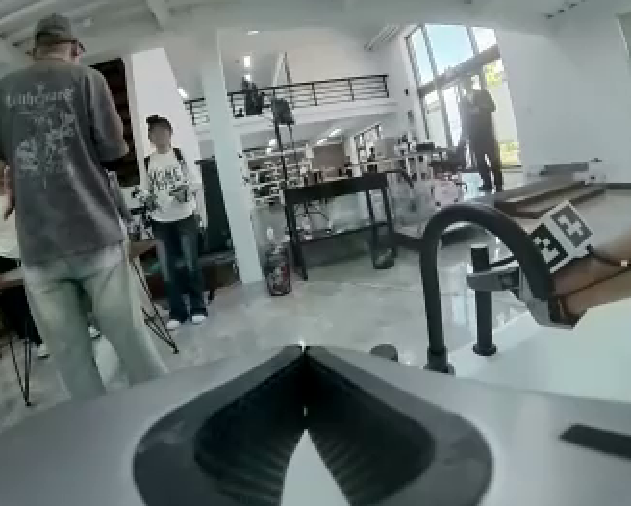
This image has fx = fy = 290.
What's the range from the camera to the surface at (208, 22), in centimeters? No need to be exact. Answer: 226 centimeters
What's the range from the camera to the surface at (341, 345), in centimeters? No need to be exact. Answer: 165 centimeters
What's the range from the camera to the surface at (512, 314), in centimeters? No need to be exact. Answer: 155 centimeters
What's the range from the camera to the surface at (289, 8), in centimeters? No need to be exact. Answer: 242 centimeters
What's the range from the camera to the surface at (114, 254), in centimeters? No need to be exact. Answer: 87 centimeters
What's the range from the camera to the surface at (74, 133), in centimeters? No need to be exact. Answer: 69 centimeters
